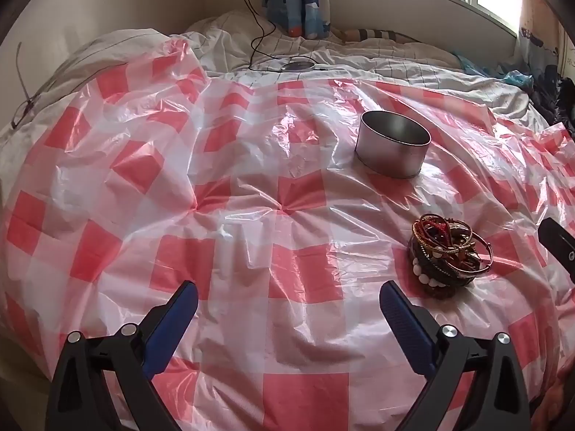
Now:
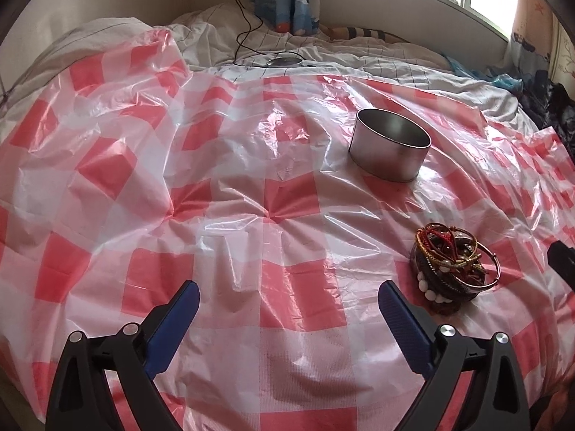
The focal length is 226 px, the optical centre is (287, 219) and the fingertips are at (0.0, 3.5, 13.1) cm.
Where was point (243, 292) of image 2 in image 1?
[256, 269]
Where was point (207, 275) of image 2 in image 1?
[225, 257]
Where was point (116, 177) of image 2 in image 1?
[146, 175]
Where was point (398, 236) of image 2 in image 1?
[397, 226]
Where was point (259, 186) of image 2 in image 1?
[273, 183]
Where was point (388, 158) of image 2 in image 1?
[390, 156]
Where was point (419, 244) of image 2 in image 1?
[414, 233]
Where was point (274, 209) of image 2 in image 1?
[286, 203]
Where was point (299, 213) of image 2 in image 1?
[307, 206]
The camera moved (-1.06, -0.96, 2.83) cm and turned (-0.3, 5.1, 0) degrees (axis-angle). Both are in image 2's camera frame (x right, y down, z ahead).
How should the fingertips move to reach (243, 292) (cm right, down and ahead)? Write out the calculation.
Match in image 1: (256, 269)
Lens distortion: too large to triangulate
Depth ≈ 14.2 cm
Right of the camera ≈ -2.9 cm
Down from the camera ≈ 4.8 cm
Offset = (right, down, depth) - fingertips = (-2.9, 4.8, 14.2) - (0.0, 3.5, 13.1) = (-2.9, 1.3, 1.1) cm
Between the fingers? maybe
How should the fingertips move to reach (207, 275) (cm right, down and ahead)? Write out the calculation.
Match in image 1: (225, 257)
Lens distortion: too large to triangulate
Depth ≈ 15.3 cm
Right of the camera ≈ -5.8 cm
Down from the camera ≈ 4.1 cm
Offset = (right, down, depth) - fingertips = (-5.8, 4.1, 15.3) - (0.0, 3.5, 13.1) = (-5.8, 0.6, 2.2) cm
Between the fingers? no
